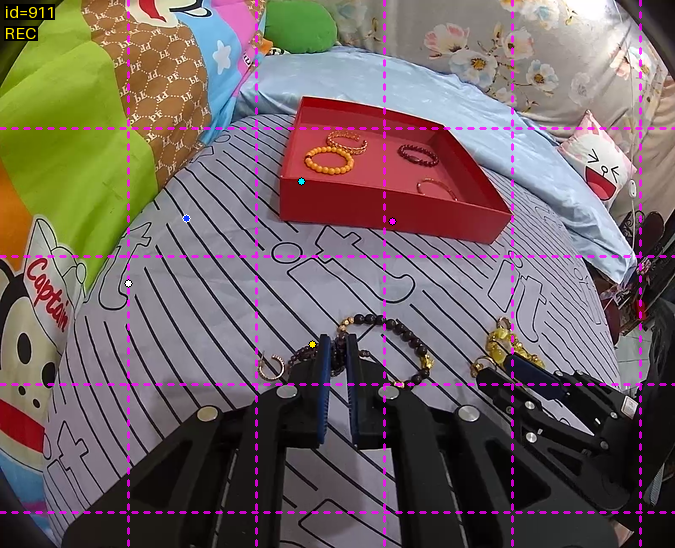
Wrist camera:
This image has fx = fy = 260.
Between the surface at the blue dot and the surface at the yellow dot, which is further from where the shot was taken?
surface at the blue dot
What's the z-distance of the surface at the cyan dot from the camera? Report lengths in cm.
19.3
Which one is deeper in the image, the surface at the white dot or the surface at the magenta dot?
surface at the magenta dot
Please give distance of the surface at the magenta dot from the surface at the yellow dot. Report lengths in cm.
13.4
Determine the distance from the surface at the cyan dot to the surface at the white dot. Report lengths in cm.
16.9
